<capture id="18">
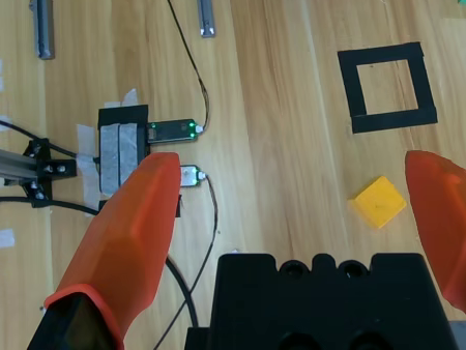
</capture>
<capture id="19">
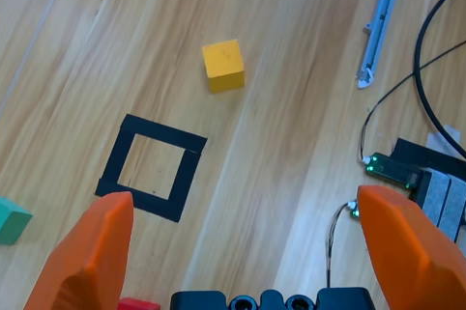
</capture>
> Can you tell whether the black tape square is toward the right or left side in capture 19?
Left.
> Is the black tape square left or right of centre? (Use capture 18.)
Right.
